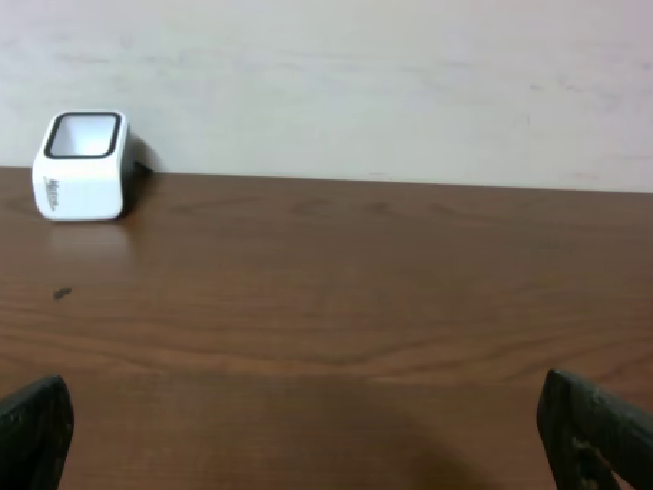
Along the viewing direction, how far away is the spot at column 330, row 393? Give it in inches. 12.2 in
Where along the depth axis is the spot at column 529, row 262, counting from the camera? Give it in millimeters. 470 mm
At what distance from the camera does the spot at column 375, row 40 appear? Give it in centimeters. 53.1 cm
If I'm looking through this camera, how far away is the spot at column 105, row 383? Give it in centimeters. 30.0 cm
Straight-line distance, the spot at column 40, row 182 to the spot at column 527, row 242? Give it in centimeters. 50.6 cm
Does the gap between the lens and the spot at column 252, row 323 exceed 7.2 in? Yep
